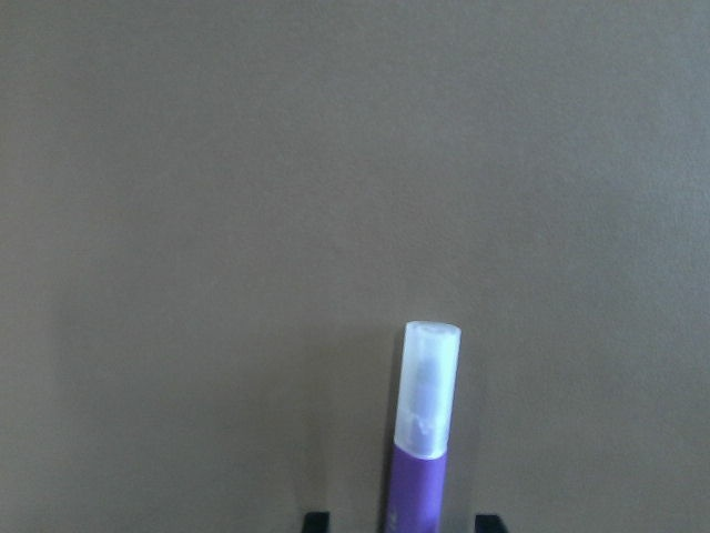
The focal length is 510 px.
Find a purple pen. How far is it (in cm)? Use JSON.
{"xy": [429, 355], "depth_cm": 14.4}
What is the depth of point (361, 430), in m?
0.155
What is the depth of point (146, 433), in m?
0.152
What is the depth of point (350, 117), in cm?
14.2
